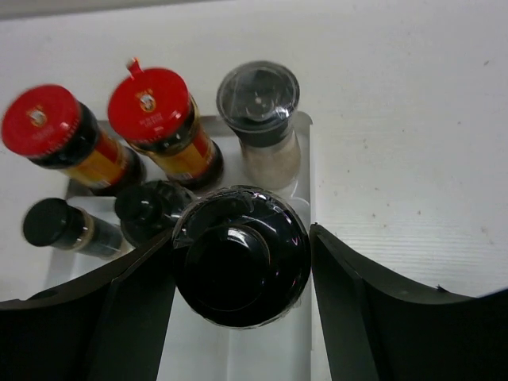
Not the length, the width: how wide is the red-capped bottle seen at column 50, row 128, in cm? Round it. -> roughly 6 cm
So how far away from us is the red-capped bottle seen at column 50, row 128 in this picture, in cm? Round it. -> roughly 24 cm
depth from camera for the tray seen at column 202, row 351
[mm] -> roughly 298 mm
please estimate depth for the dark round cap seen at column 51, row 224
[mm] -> roughly 244 mm
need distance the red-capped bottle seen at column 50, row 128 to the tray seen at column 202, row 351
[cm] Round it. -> roughly 24 cm
